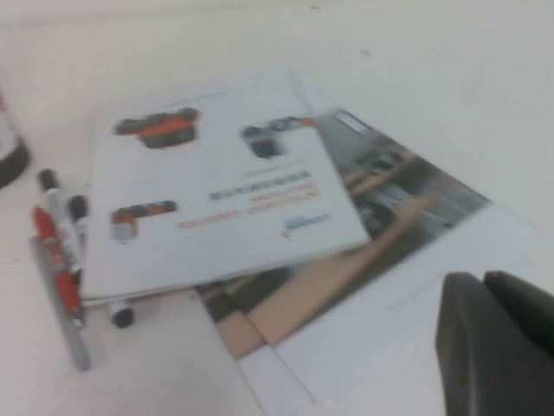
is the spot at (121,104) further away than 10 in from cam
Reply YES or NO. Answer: YES
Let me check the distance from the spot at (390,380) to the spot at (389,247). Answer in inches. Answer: 4.4
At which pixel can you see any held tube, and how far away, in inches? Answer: no held tube in view
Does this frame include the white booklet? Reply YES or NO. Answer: YES
